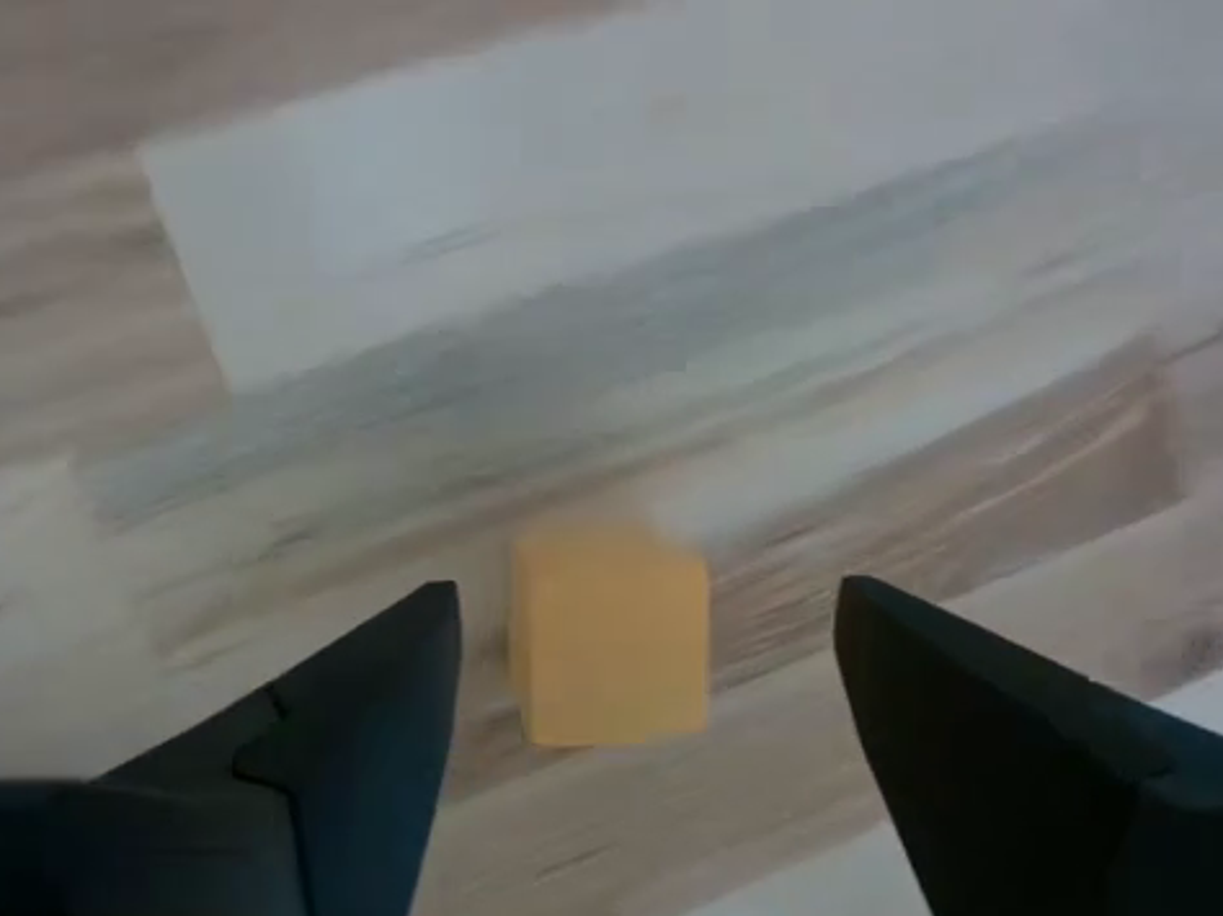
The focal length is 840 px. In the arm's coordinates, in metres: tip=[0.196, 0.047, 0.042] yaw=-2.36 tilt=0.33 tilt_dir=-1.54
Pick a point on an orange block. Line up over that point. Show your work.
Orange block: at (610, 641)
Where the gripper would land: (595, 572)
Error right in the image ~ 0.002 m
Error up in the image ~ -0.012 m
Image right, in the arm's axes = (cos(yaw), sin(yaw)) = (cos(-2.36), sin(-2.36)) = (-0.710, -0.704)
Image up, in the arm's axes = (-sin(yaw), cos(yaw)) = (0.704, -0.710)
Move = error right * image right + error up * image up = 0.002 * (-0.710, -0.704) + (-0.012) * (0.704, -0.710) = (-0.010, 0.007) m
Target = tip + move = (0.196, 0.047) + (-0.010, 0.007) = (0.186, 0.054) m
Distance to move = sqrt((-0.010)**2 + 0.007**2) = 0.012 m
Lined up to begin with (within 0.02 m)? 0.012 < 0.02, so yes
